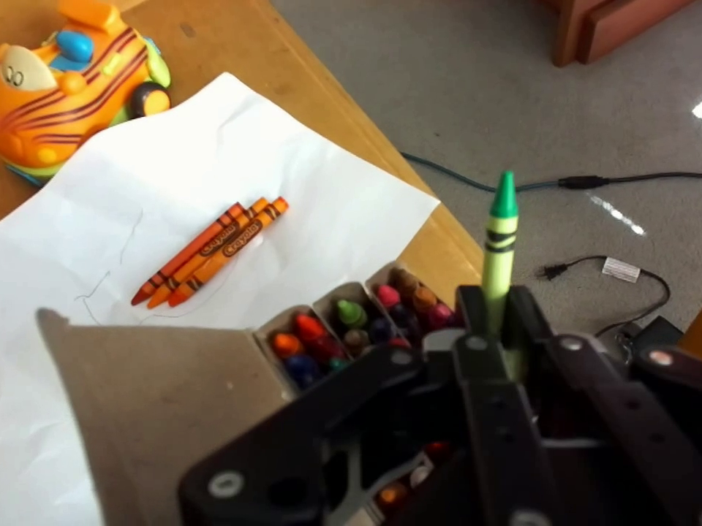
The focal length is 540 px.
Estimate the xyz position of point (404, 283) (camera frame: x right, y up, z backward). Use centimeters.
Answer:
(2.0, -0.7, -19.5)

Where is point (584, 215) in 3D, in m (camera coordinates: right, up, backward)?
(0.494, 0.100, -1.100)

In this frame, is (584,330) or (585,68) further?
(585,68)

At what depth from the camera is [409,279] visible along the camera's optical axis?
0.195 metres

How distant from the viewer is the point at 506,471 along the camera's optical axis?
76 millimetres

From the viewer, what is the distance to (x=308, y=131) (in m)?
0.350

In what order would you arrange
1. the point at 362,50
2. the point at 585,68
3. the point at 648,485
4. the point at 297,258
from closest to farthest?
the point at 648,485 < the point at 297,258 < the point at 585,68 < the point at 362,50

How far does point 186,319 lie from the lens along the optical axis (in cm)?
30.9

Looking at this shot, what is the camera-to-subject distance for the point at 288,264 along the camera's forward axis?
0.308m

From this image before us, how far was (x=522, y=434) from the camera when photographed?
87 mm

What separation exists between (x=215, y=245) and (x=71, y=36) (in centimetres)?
17.1

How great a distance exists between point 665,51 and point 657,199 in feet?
1.394

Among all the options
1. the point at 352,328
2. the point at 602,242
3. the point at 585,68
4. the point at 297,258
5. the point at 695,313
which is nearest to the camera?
the point at 352,328

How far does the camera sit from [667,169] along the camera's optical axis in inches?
43.61

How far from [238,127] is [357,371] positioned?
0.944 ft

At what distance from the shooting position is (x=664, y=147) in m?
1.132

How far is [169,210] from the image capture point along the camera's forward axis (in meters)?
0.341

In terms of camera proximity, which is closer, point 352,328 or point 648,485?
point 648,485

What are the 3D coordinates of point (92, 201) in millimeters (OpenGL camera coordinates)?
(-159, 38, -347)

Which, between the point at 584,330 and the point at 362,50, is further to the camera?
the point at 362,50

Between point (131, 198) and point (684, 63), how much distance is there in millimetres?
1344

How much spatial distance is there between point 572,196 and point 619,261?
6.86 inches

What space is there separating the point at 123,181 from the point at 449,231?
204mm
